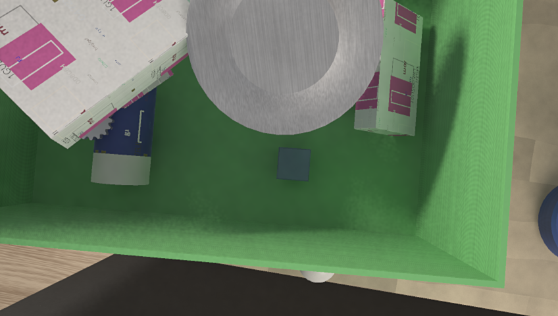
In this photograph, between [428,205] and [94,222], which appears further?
[428,205]

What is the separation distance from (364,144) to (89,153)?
422mm

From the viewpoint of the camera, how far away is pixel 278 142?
549mm

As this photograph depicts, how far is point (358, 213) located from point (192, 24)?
34.8cm

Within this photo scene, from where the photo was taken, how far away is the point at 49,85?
0.333 metres

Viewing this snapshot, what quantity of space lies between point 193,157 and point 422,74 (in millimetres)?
367

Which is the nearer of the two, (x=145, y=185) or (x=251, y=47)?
(x=251, y=47)

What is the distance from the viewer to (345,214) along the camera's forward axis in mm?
543

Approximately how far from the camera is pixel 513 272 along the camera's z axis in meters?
0.535

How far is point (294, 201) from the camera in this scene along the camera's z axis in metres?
0.547

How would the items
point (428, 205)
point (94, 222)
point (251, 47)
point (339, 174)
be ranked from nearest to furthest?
point (251, 47)
point (94, 222)
point (428, 205)
point (339, 174)

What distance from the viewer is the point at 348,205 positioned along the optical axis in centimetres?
54.3

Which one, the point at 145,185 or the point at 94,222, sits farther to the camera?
the point at 145,185

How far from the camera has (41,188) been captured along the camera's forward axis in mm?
562

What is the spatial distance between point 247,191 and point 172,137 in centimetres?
14.1

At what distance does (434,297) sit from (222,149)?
388 millimetres

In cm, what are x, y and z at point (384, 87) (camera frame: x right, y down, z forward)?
(13.7, -9.1, 46.9)

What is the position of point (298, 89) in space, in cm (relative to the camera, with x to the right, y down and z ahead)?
(2.2, -7.5, 40.1)

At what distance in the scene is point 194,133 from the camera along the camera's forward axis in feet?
1.819

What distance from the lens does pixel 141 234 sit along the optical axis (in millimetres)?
398

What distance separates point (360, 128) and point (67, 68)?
0.339m

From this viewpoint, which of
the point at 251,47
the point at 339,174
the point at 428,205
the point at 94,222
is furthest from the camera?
the point at 339,174

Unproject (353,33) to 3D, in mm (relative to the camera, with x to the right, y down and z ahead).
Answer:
(78, -130, 377)
